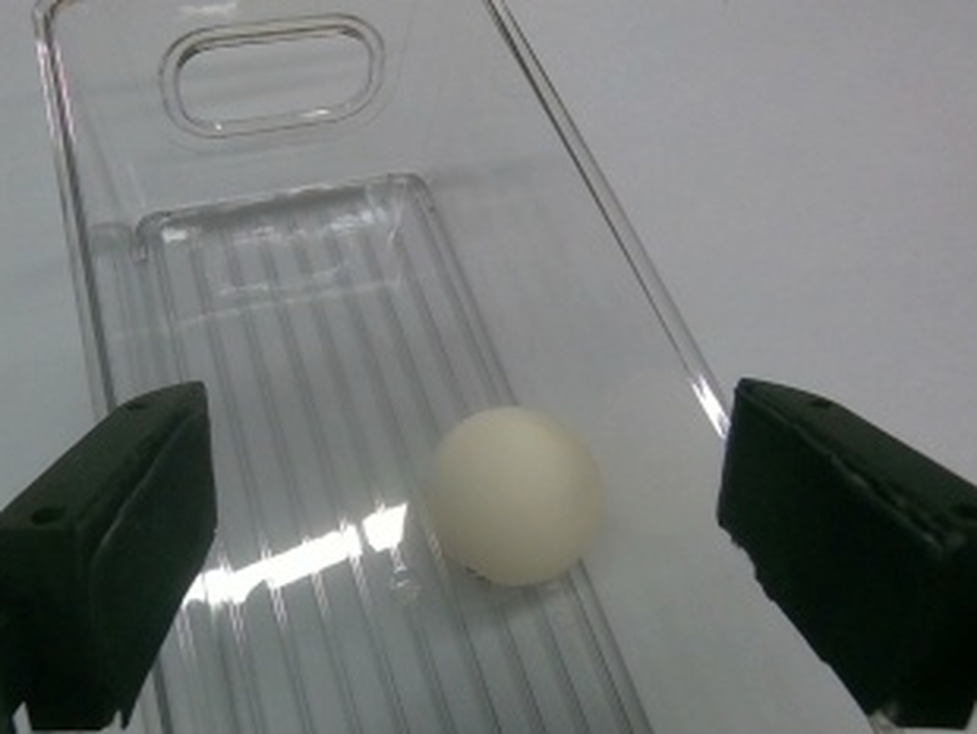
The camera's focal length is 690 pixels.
How far off is the white ball from whoever took this picture in cm? Digits only.
14.4
Does a 9 cm opening suffice to grasp the white ball across its width? (yes/no)
Yes.
